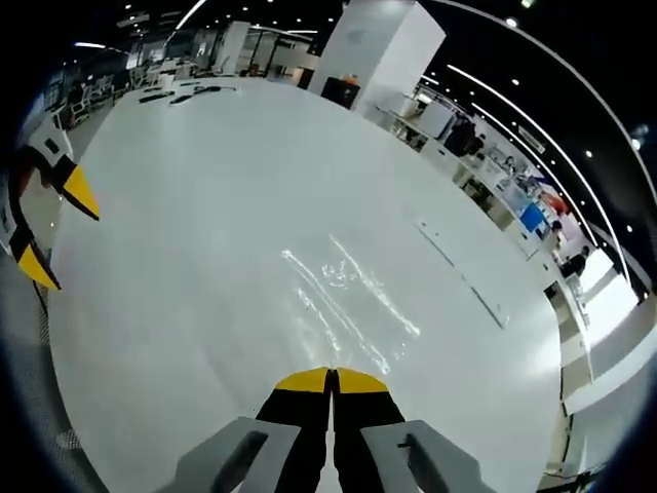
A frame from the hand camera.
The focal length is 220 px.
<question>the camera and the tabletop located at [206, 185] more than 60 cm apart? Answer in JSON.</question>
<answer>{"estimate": false}</answer>
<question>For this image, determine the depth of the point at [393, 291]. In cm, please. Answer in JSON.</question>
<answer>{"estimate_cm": 26.2}</answer>
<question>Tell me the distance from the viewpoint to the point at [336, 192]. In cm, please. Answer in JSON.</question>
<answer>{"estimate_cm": 35.2}</answer>
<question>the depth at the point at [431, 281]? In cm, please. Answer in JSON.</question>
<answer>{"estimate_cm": 30.3}</answer>
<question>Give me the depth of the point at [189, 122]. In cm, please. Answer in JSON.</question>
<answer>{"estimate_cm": 35.9}</answer>
